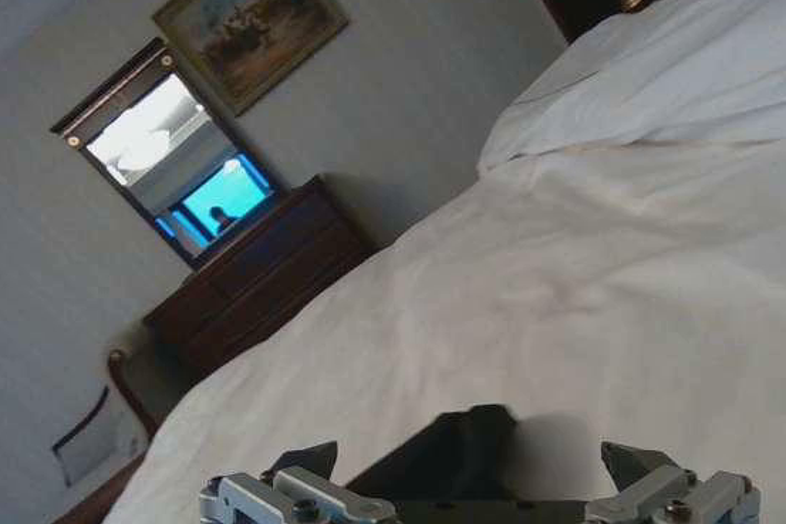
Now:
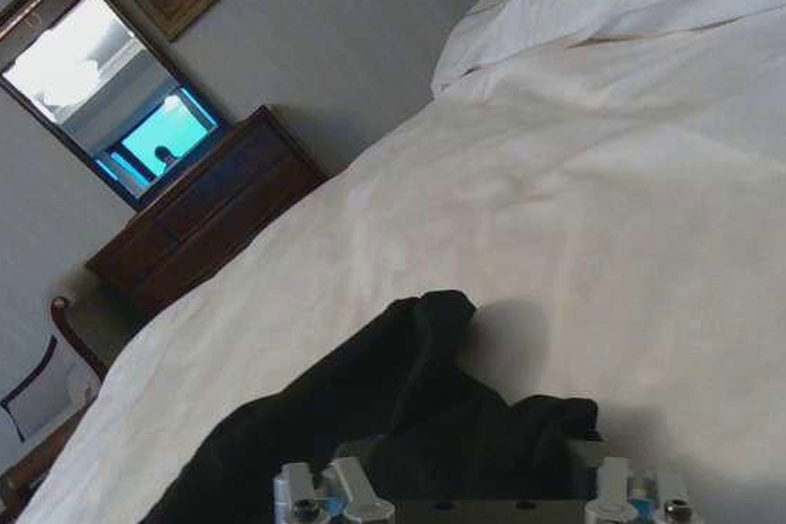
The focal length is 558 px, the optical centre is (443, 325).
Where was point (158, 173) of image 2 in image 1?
[215, 234]
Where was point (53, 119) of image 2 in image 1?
[123, 182]
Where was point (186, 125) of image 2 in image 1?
[244, 188]
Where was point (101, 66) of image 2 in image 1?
[171, 134]
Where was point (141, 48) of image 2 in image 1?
[207, 120]
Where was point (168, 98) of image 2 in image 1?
[228, 162]
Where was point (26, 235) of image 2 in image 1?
[91, 289]
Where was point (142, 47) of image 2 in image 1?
[209, 119]
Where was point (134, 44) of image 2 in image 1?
[201, 115]
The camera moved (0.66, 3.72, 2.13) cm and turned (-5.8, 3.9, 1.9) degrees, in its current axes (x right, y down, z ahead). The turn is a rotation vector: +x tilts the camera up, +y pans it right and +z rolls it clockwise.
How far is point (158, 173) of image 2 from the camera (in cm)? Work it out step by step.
Same point in image 1: (215, 234)
Lens distortion: small
With the camera's turn undone = (215, 234) rotated by (5.8, -3.9, -1.9) degrees = (160, 180)
Disparity in y = 180 - 173 = 7 px, too small to triangulate
Depth by eye: about 294.5 cm
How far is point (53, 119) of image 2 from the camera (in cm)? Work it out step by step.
Same point in image 1: (123, 182)
Lens distortion: small
With the camera's turn undone = (123, 182) rotated by (5.8, -3.9, -1.9) degrees = (53, 124)
Disparity in y = 124 - 119 = 5 px, too small to triangulate
Depth by eye: about 274.1 cm
